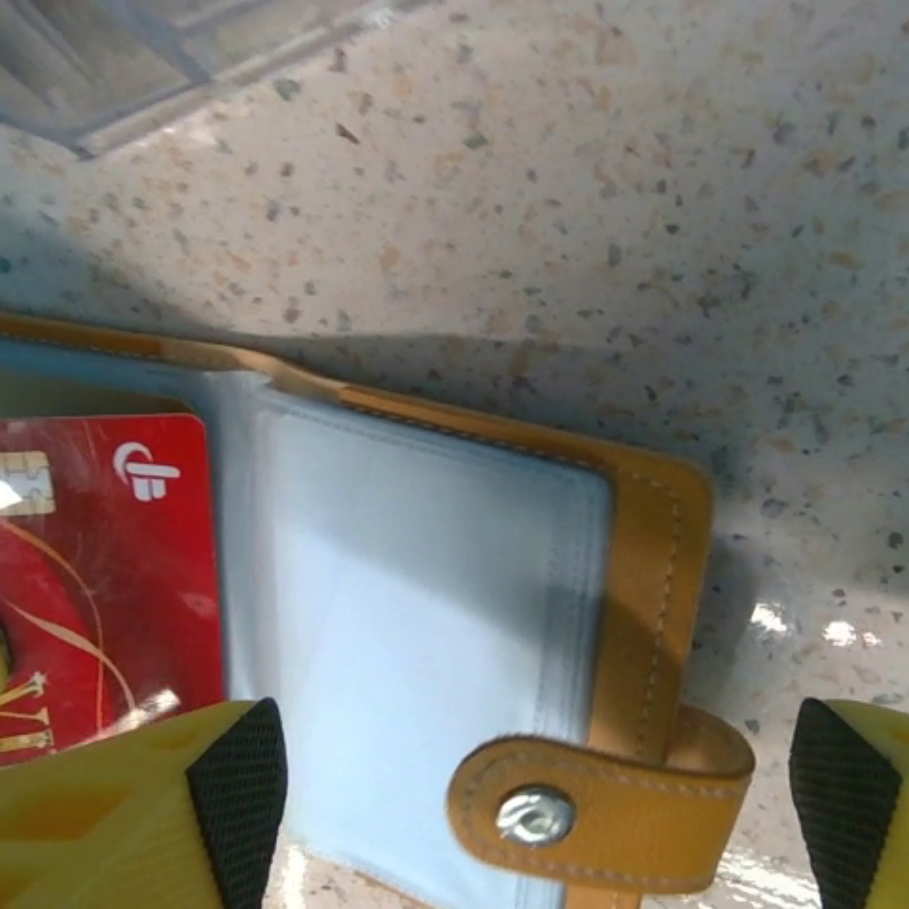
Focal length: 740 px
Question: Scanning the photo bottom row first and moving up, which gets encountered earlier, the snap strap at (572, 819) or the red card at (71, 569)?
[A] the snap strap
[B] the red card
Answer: [A]

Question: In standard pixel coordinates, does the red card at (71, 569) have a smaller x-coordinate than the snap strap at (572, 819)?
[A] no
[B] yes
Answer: [B]

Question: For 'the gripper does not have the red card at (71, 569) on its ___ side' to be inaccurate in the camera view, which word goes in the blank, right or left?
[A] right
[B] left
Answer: [B]

